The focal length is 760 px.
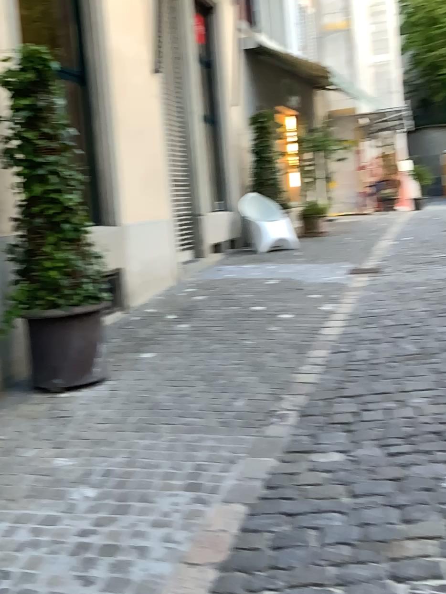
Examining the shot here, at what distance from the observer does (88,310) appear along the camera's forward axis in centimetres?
475

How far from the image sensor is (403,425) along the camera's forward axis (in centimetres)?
374

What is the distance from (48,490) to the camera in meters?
3.37

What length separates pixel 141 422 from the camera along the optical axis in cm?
413

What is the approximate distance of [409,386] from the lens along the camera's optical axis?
430 centimetres

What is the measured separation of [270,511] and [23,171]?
277cm

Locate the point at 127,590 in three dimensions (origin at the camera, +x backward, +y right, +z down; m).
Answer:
(-2.56, -0.31, 0.96)

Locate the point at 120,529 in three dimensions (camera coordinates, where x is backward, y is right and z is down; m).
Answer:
(-2.97, -0.39, 0.88)

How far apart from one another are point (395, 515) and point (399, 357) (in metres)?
2.10

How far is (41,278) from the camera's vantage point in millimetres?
4787

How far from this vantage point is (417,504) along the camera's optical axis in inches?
115

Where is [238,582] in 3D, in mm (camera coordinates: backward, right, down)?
(-2559, 48, 929)

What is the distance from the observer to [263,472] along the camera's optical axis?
3401 millimetres

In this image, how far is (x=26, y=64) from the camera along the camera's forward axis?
4.68 metres
